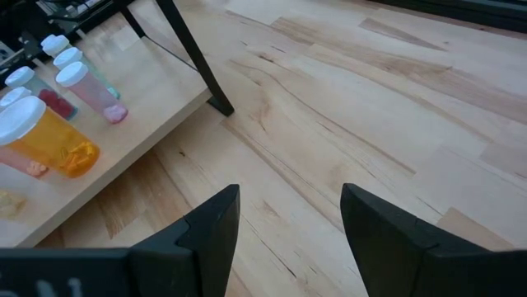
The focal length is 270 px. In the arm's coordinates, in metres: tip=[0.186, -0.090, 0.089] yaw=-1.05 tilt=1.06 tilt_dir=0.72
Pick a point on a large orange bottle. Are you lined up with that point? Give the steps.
Large orange bottle: pixel (49, 136)
Spot straight below the gripper: (327, 263)
Offset right in the image ≈ -0.197 m
Offset up in the image ≈ 0.087 m
Image right, in the arm's axes = (cos(yaw), sin(yaw)) = (cos(-1.05), sin(-1.05)) = (0.498, -0.867)
Image up, in the arm's axes = (-sin(yaw), cos(yaw)) = (0.867, 0.498)
Move = offset right * image right + offset up * image up = -0.197 * (0.498, -0.867) + 0.087 * (0.867, 0.498) = (-0.023, 0.214) m
Goal = tip + move = (0.186, -0.090) + (-0.023, 0.214) = (0.163, 0.124) m
Distance to move = sqrt((-0.023)^2 + 0.214^2) = 0.215 m
Lined up (within 0.02 m)? 0.215 >= 0.02, so no
